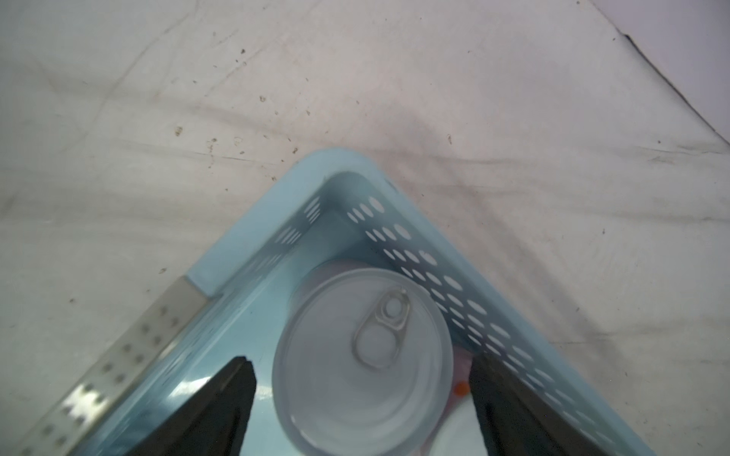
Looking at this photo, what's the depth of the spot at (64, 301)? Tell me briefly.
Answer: Maybe 5.5 inches.
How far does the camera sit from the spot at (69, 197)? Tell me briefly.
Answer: It's 5.6 inches away.
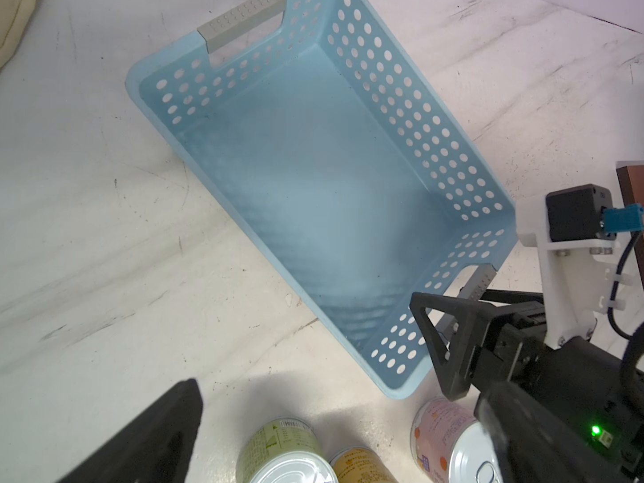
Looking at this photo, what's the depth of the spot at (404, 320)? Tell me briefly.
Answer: Maybe 11.9 inches.
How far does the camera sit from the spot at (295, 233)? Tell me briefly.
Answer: It's 12.0 inches away.
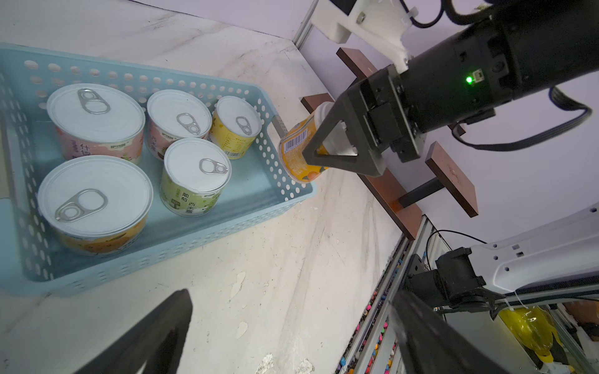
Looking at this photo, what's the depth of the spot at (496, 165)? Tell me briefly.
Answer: Maybe 21.9 inches.
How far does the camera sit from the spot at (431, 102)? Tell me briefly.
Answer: It's 6.0 inches away.
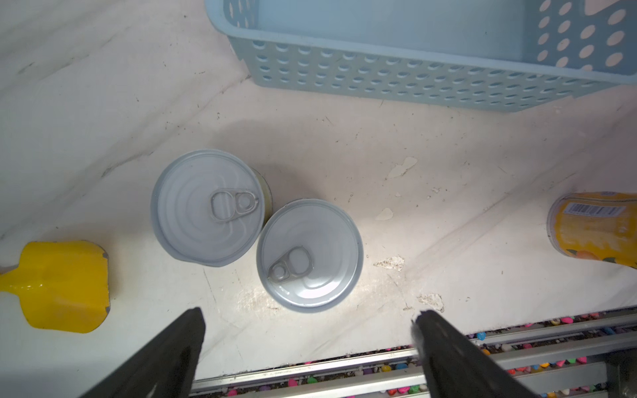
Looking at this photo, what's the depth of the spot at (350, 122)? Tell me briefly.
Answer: Maybe 8.6 inches.
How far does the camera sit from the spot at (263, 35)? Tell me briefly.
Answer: It's 5.1 inches away.
